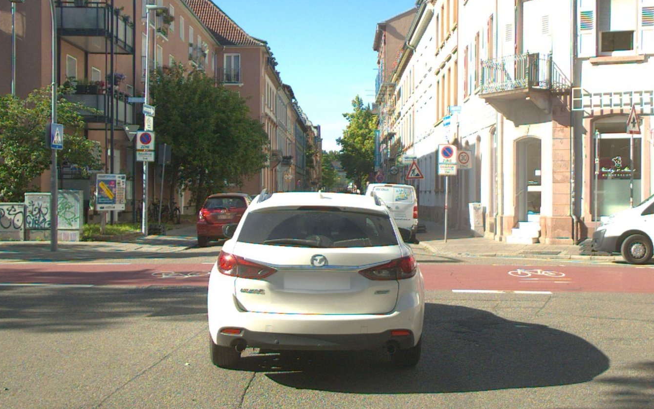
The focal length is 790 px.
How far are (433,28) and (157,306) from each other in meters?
35.4

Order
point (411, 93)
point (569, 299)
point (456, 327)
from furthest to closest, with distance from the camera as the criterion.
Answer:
point (411, 93), point (569, 299), point (456, 327)

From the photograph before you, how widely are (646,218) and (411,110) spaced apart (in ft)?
135

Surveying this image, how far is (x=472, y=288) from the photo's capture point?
12.0 metres

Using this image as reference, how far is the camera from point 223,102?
39.5m

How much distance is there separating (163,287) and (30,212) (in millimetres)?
12442

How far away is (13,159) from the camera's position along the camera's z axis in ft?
74.1

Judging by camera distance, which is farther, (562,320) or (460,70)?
(460,70)

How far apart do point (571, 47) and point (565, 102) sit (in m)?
1.49

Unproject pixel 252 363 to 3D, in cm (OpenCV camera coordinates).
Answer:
(-61, 124, 657)

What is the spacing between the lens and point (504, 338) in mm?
8140

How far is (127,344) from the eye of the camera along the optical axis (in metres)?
7.84

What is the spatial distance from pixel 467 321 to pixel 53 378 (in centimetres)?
474

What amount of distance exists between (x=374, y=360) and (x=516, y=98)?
18387 millimetres

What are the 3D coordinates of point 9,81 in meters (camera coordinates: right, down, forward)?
(-10.40, -3.85, 26.76)

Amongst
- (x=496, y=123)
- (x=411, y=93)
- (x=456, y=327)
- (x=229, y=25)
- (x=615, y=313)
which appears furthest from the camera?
(x=229, y=25)

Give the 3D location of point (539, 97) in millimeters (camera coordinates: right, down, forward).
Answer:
(6046, -2903, 22230)

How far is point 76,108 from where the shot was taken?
23.9m

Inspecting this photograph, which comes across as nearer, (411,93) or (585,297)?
(585,297)

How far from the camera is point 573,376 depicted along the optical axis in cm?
659

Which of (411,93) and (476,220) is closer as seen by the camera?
(476,220)

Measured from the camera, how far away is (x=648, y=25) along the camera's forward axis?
21.4 metres

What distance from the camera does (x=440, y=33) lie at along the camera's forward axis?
132 ft
